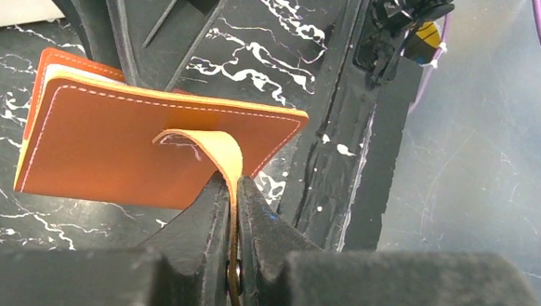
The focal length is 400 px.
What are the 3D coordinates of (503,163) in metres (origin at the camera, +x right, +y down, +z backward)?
(0.372, 0.016, -0.673)

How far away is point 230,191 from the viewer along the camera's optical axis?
123 millimetres

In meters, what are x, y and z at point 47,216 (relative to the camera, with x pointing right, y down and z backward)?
(-0.248, 0.071, -0.431)

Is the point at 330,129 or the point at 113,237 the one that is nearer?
the point at 113,237

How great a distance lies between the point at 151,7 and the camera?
20.4cm

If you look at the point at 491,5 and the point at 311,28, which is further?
the point at 491,5

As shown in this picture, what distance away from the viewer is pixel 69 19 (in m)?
0.228

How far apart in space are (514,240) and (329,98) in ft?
1.214

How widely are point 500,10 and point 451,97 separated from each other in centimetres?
21.6

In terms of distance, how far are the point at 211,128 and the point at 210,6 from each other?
4.00 inches

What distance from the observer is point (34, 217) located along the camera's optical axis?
427mm

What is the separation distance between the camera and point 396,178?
0.597 meters

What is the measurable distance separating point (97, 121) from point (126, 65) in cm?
7.3

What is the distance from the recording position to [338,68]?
1.948 feet

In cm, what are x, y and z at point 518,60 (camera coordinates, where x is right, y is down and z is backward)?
(43.0, -16.1, -72.3)

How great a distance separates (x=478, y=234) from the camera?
63.2cm

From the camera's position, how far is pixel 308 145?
559mm

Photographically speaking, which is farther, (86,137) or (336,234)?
(336,234)

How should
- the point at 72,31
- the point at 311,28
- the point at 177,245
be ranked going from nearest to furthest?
1. the point at 177,245
2. the point at 72,31
3. the point at 311,28

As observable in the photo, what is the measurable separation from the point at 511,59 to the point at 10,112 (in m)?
0.778

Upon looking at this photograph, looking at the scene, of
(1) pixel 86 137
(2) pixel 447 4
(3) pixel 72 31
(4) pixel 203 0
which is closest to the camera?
(1) pixel 86 137

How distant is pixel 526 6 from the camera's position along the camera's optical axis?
755 millimetres

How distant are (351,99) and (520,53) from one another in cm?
36.1
